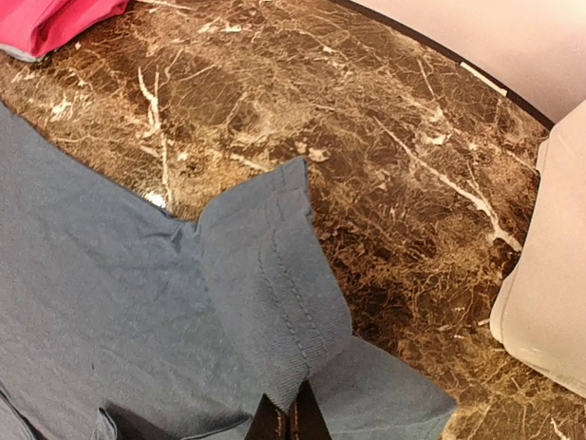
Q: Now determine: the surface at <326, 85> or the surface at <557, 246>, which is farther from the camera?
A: surface at <326, 85>
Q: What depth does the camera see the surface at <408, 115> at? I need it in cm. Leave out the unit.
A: 26.4
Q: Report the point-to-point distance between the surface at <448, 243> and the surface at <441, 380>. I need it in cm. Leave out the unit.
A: 11.2
